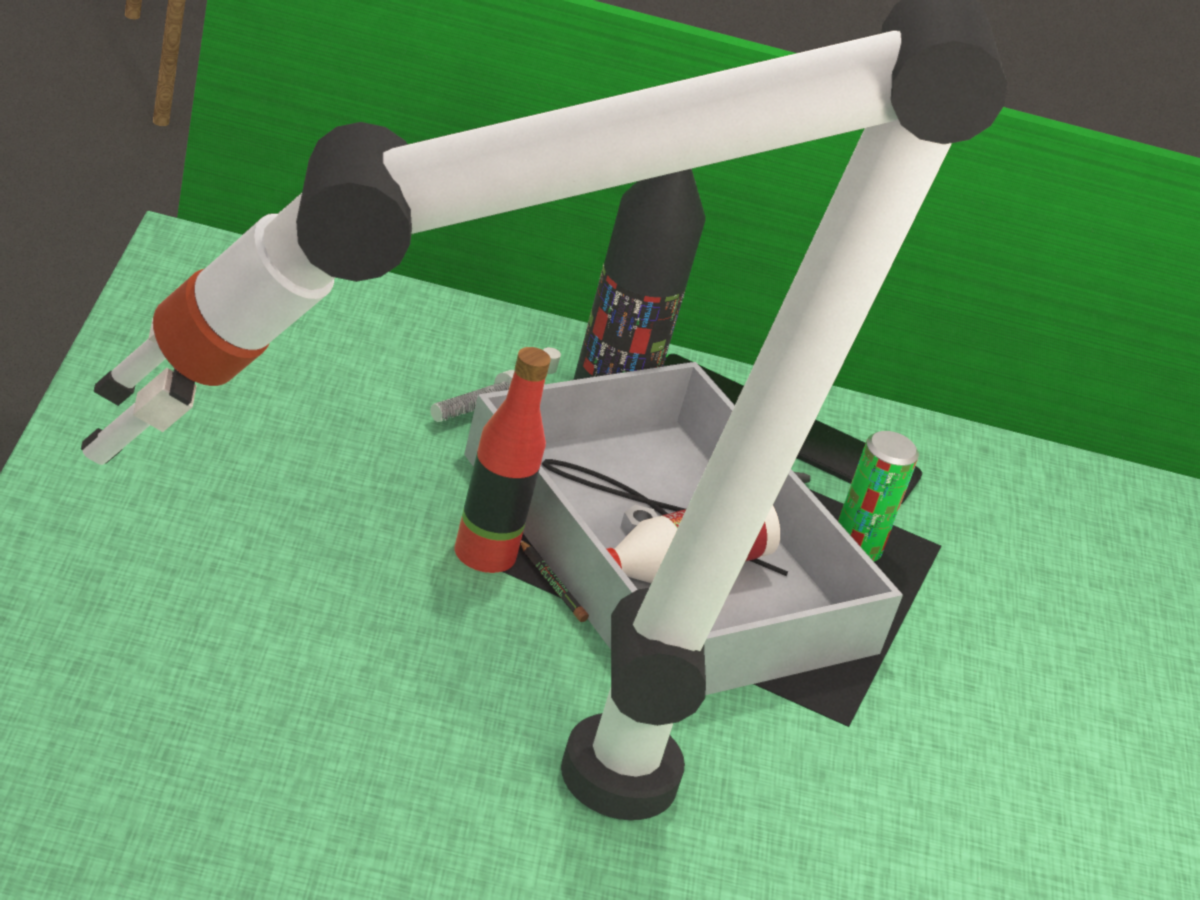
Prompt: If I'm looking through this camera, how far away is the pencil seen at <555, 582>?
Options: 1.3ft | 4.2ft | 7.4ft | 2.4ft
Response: 7.4ft

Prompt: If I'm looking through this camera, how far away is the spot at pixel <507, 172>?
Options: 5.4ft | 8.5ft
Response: 5.4ft

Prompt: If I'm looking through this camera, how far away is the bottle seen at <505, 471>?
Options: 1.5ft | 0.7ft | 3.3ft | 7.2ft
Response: 7.2ft

